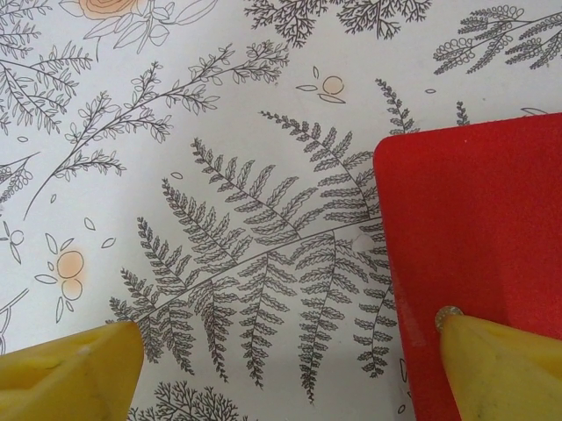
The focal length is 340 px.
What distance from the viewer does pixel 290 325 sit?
0.117 m

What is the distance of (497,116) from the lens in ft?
0.365

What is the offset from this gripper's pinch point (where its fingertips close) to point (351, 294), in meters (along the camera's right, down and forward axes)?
(0.021, -0.007, 0.020)

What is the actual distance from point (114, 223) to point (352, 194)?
0.094m

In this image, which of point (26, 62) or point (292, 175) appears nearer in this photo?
point (292, 175)

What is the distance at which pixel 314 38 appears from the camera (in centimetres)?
12.8

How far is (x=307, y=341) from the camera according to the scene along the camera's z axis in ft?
0.377

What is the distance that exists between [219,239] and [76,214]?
65 millimetres

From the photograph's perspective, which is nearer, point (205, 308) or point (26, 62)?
point (205, 308)

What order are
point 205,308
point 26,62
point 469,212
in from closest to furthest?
point 469,212, point 205,308, point 26,62

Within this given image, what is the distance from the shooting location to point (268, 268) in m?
0.121

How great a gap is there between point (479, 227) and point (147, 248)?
11.7cm

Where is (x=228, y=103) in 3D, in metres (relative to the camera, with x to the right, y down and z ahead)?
(-0.021, -0.042, 0.133)

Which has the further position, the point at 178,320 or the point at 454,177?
the point at 178,320

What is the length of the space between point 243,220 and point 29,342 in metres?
0.103

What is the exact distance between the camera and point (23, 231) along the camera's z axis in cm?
14.6

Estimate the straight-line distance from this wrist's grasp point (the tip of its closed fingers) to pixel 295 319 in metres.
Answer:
0.023

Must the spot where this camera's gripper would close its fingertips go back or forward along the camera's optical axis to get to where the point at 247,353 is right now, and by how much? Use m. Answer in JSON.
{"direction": "forward", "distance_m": 0.025}

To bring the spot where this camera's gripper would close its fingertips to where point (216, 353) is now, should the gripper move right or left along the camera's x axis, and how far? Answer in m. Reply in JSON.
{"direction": "left", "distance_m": 0.026}

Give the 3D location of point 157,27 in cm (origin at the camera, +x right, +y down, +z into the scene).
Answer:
(-5.4, -7.8, 14.4)

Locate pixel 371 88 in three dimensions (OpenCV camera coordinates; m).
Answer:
(0.031, -0.044, 0.121)

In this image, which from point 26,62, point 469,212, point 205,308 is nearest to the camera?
point 469,212

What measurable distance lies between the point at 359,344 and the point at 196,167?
0.284 ft

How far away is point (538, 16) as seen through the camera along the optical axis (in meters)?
0.112

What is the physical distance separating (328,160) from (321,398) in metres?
0.080

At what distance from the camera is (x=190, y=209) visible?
13.0cm

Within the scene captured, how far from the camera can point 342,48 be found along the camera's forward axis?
12.6cm
